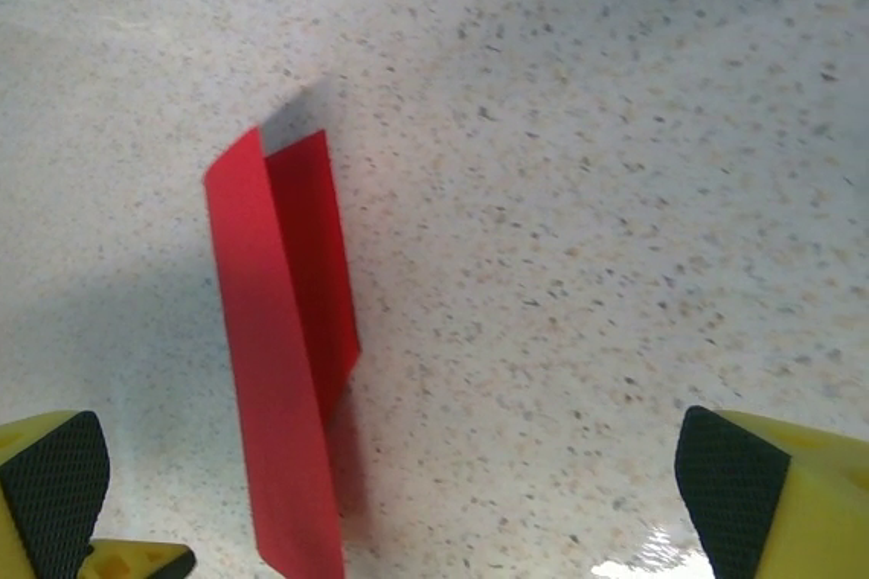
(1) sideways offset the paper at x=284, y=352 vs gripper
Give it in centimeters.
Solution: left 4.4
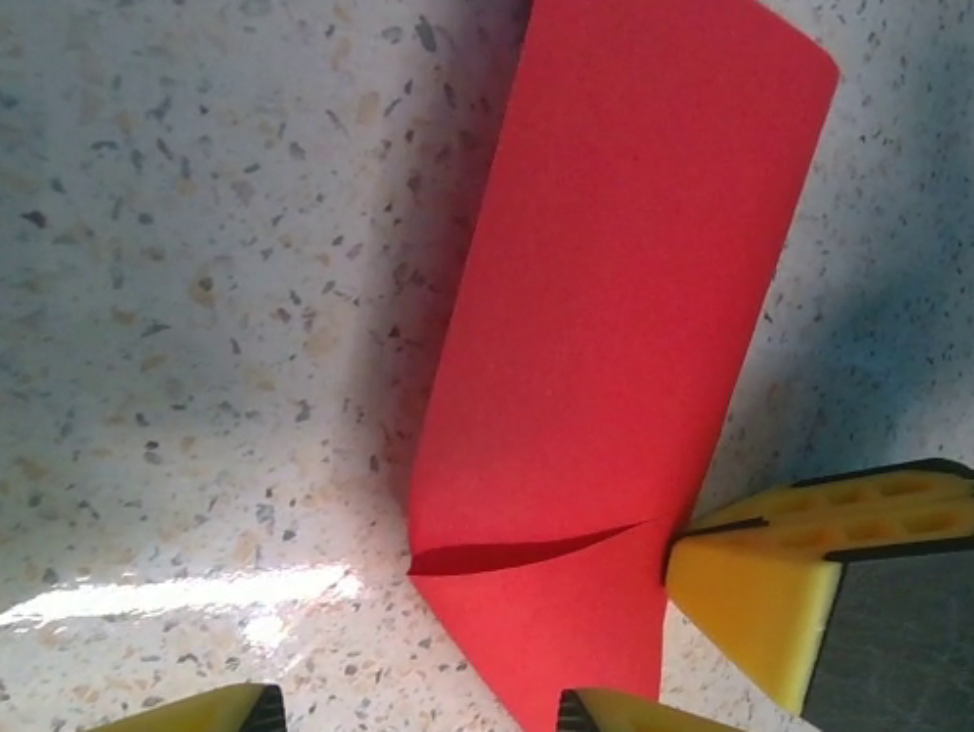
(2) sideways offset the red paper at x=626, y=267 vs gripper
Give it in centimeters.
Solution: right 3.8
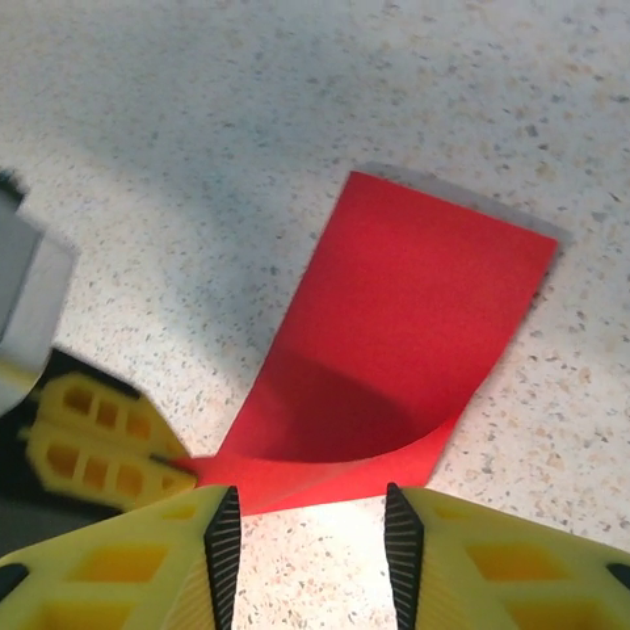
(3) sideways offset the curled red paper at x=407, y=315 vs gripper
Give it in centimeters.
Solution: right 3.9
